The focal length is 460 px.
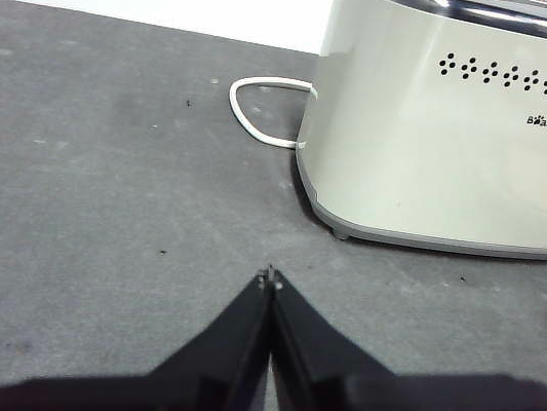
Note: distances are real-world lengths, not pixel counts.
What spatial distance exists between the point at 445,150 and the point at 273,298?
0.753 ft

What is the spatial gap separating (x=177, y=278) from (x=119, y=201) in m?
0.090

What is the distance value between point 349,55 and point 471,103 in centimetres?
8.2

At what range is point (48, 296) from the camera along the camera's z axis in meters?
0.268

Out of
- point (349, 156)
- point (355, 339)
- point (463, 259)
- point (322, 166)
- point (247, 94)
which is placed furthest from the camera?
point (247, 94)

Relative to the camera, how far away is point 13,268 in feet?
0.916

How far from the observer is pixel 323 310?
299mm

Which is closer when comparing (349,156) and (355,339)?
(355,339)

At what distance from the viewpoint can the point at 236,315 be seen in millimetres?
102

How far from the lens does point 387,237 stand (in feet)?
1.142

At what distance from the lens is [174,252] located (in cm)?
31.7

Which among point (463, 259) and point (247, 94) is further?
point (247, 94)

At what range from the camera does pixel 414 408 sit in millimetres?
54

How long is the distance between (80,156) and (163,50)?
0.307 meters

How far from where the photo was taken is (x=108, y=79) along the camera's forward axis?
1.725ft

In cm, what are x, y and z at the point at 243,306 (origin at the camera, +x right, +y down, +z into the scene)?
(-0.7, 2.3, 10.7)

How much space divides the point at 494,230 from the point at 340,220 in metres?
0.114

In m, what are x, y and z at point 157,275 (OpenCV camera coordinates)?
(-0.074, 0.045, 0.297)

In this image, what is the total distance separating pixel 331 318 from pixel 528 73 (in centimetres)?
18.8

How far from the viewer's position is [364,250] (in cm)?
35.7

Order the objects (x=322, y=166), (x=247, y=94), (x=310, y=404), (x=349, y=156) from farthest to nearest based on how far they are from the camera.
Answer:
(x=247, y=94) → (x=322, y=166) → (x=349, y=156) → (x=310, y=404)

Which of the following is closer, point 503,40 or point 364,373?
point 364,373

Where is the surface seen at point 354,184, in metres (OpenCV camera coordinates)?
(0.057, -0.015, 0.326)
